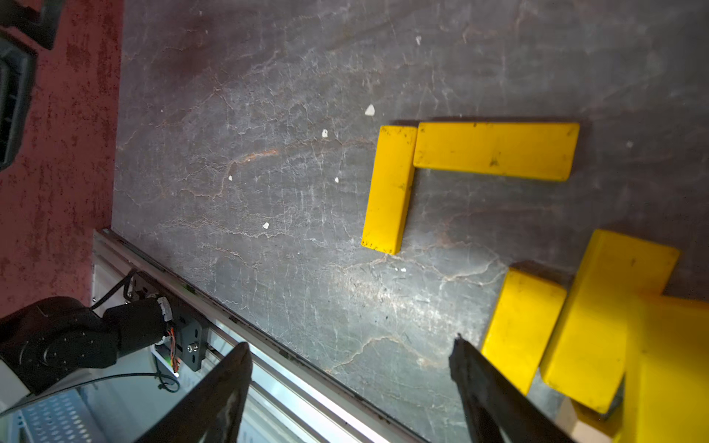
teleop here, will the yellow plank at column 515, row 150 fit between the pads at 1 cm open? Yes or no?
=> no
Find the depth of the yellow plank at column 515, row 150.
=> 15.4 cm
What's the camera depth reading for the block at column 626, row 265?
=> 13.3 cm
